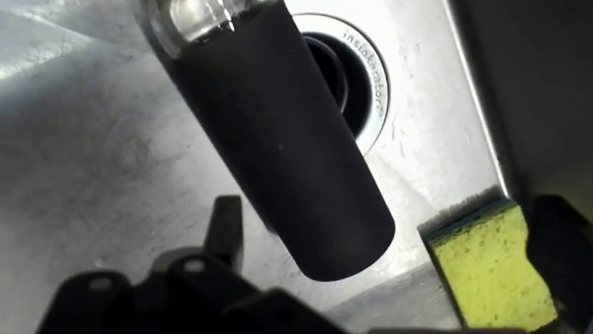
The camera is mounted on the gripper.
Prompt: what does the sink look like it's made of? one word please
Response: metal

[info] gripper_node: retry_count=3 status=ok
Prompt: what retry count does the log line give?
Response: the log line gives a retry count of 3.

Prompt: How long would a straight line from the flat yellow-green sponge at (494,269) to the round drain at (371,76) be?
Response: 7.4 in

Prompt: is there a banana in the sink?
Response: no, there isn't

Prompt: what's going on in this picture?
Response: a bottle with a black sleeve is in a metal sink over the drain, with a yellow sponge off to the side and dark gripper parts at the edges.

